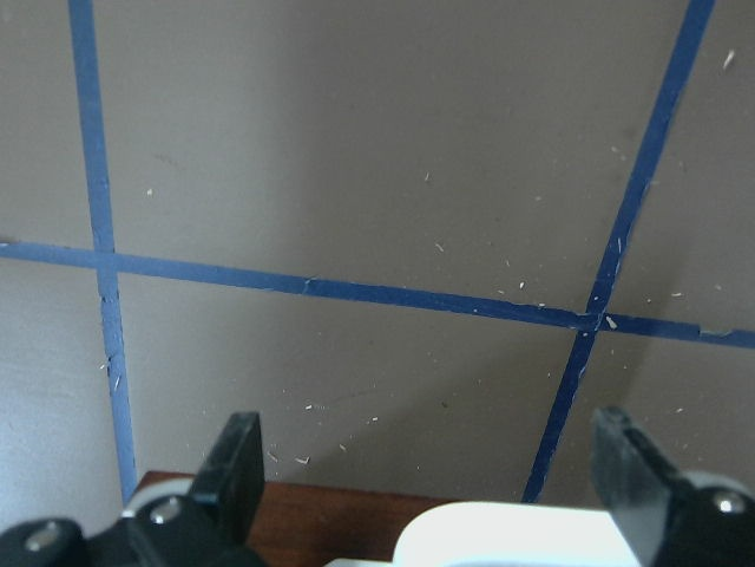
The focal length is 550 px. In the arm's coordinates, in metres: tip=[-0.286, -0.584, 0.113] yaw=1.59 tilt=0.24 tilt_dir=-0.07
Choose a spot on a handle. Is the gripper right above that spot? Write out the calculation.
Handle: at (519, 539)
Spot straight below the gripper: (420, 260)
Error right in the picture ~ 0.033 m
Error up in the picture ~ -0.059 m
Picture right, in the arm's axes = (cos(yaw), sin(yaw)) = (cos(1.59), sin(1.59)) = (-0.019, 1.000)
Picture up, in the arm's axes = (-sin(yaw), cos(yaw)) = (-1.000, -0.019)
Move = error right * picture right + error up * picture up = 0.033 * (-0.019, 1.000) + (-0.059) * (-1.000, -0.019) = (0.058, 0.034) m
Target = tip + move = (-0.286, -0.584) + (0.058, 0.034) = (-0.228, -0.550) m
Distance to move = sqrt(0.058**2 + 0.034**2) = 0.067 m
Lined up (within 0.02 m)? 0.067 >= 0.02, so no
